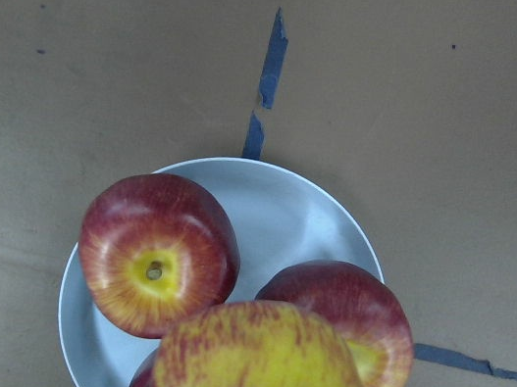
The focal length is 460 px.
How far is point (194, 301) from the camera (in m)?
0.20
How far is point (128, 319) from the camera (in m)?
0.20
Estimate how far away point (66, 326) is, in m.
0.26
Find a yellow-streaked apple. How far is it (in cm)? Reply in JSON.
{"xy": [343, 293], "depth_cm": 20.5}
